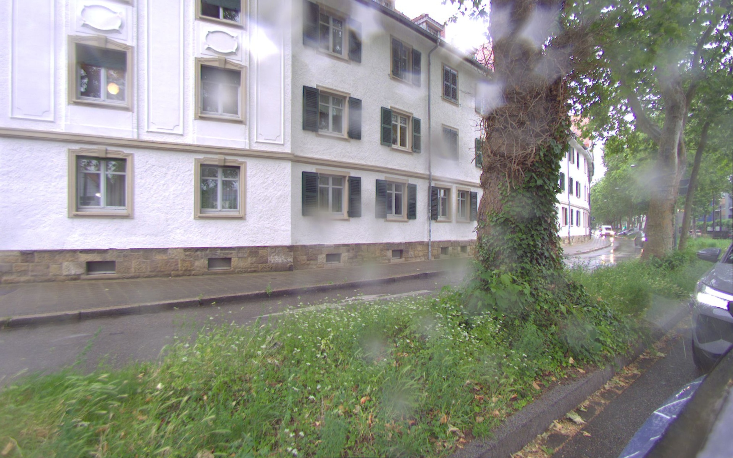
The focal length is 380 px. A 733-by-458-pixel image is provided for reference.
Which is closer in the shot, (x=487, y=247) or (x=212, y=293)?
(x=487, y=247)

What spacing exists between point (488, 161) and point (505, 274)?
1450mm

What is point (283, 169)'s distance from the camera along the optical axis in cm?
1273

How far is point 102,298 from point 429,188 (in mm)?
13413

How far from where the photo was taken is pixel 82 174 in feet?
35.8

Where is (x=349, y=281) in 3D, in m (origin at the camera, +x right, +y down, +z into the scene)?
(-0.34, 1.58, 10.86)

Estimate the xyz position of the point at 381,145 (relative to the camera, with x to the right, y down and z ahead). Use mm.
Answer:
(824, -3145, 15659)

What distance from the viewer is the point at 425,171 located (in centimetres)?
1746

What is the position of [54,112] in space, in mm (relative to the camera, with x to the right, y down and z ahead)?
(-8274, -2899, 10195)

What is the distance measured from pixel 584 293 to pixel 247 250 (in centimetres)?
935

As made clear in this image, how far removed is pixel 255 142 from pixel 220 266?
4.01 m

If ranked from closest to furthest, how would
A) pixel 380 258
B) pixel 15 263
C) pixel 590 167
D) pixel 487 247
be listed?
pixel 487 247, pixel 15 263, pixel 380 258, pixel 590 167

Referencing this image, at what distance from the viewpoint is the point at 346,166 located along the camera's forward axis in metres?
14.4

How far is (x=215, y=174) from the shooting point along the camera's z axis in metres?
12.4

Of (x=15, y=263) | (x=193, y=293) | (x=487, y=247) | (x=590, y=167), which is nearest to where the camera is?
(x=487, y=247)

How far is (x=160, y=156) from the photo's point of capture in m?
11.2

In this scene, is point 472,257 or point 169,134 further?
point 169,134

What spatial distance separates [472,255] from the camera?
5044 millimetres

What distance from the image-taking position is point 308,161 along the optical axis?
13488 millimetres

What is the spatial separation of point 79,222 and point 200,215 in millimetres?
3052

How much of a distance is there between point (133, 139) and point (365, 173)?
7.93 meters

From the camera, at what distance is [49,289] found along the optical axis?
9.05 m

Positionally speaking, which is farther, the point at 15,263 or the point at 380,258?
the point at 380,258
